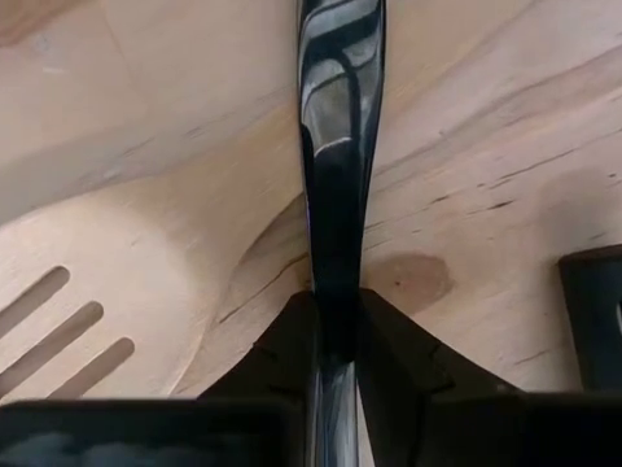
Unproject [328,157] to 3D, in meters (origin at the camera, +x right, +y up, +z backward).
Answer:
(0.004, 0.016, -0.087)

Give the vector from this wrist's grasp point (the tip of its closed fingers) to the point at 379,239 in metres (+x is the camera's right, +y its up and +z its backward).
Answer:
(0.009, 0.017, 0.007)

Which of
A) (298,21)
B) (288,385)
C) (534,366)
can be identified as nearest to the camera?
(288,385)

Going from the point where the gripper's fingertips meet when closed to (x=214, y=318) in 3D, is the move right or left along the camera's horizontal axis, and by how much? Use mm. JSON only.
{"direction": "left", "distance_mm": 30}

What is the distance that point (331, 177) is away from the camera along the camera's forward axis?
8.7 centimetres

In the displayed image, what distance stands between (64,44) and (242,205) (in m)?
0.055

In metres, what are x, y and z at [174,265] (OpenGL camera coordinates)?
(-0.032, -0.008, -0.098)

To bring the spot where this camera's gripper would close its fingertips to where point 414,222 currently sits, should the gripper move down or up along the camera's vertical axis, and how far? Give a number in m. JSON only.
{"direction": "up", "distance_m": 0.021}

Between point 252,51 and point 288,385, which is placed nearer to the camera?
point 288,385

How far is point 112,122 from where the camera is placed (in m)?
0.095

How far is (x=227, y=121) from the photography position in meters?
0.097

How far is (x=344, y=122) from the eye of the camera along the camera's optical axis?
0.281ft

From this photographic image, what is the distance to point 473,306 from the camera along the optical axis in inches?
4.14

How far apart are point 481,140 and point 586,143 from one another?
26 millimetres

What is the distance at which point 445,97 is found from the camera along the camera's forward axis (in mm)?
100

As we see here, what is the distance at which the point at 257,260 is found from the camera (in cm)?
10.0

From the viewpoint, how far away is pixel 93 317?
9.8 centimetres

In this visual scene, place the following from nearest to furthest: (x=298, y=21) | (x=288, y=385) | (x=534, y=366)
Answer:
1. (x=288, y=385)
2. (x=298, y=21)
3. (x=534, y=366)

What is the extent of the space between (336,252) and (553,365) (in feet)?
0.217

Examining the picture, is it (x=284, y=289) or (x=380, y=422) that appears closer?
(x=380, y=422)

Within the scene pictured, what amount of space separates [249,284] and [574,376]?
0.086 metres

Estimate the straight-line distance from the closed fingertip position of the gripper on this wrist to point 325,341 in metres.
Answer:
0.018

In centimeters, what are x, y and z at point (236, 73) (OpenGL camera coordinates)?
(-1.7, 3.7, -9.6)

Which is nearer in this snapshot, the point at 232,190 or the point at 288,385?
the point at 288,385

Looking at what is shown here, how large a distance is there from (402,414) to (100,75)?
0.095 m

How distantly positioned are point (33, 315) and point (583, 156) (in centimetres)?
13.9

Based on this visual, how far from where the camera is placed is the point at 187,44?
0.095 m
